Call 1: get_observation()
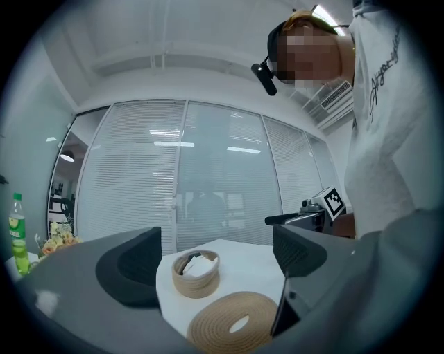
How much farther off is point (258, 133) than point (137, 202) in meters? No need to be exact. approx. 0.6 m
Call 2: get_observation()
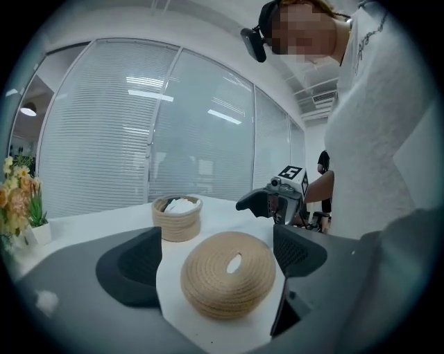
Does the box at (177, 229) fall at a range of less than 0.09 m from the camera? no
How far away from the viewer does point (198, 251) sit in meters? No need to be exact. approx. 0.2 m
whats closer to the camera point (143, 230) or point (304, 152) point (143, 230)
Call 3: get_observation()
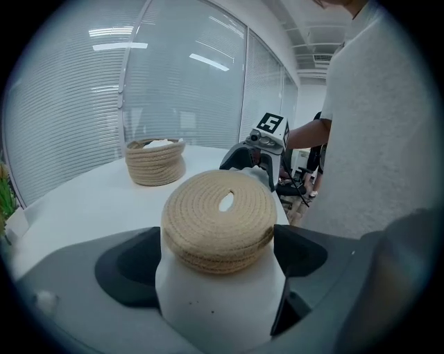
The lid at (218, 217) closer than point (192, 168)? yes
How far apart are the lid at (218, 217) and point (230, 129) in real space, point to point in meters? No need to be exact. approx. 1.1 m
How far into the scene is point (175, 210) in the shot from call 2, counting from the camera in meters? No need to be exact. approx. 0.3 m
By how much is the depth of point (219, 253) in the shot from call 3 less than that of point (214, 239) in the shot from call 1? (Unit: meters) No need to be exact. 0.7 m
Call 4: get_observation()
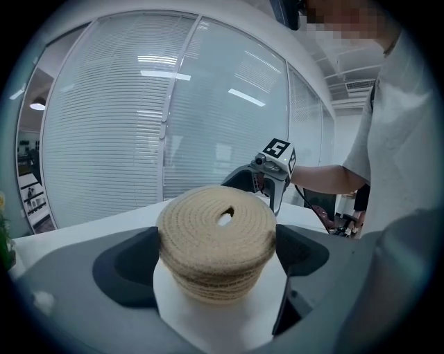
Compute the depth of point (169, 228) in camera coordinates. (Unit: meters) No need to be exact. approx. 0.1 m
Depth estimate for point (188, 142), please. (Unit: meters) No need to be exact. approx. 0.6 m
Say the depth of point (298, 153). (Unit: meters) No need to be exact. approx. 1.1 m
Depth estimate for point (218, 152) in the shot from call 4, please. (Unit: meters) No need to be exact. approx. 0.7 m
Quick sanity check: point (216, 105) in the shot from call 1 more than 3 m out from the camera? no
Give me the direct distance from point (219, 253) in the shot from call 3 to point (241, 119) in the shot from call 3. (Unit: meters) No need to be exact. approx. 1.3 m
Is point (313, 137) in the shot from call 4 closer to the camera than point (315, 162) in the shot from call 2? yes
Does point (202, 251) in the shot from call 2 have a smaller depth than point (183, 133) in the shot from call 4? yes
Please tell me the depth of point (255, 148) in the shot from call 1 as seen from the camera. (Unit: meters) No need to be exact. approx. 1.2 m
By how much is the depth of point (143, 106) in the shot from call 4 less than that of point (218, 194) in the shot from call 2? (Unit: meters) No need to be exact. 0.6 m
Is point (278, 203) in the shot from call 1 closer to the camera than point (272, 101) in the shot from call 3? yes
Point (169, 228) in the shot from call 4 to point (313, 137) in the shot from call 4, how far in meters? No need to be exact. approx. 1.9 m
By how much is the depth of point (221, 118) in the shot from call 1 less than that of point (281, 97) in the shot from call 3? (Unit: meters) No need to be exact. 0.3 m
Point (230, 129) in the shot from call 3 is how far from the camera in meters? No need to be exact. approx. 1.1 m
